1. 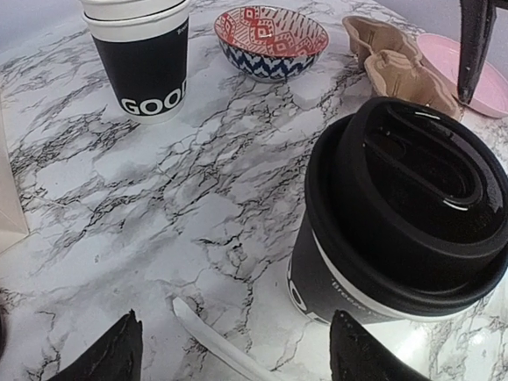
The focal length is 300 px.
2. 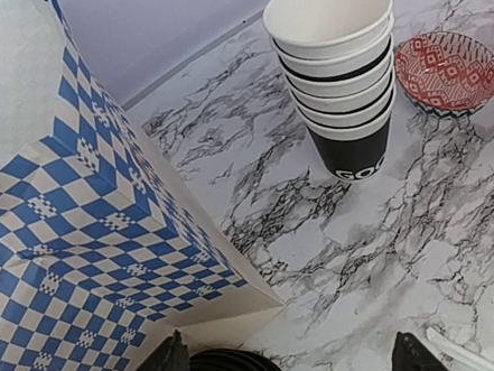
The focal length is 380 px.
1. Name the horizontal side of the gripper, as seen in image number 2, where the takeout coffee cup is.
right
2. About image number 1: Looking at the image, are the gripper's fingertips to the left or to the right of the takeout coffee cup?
left
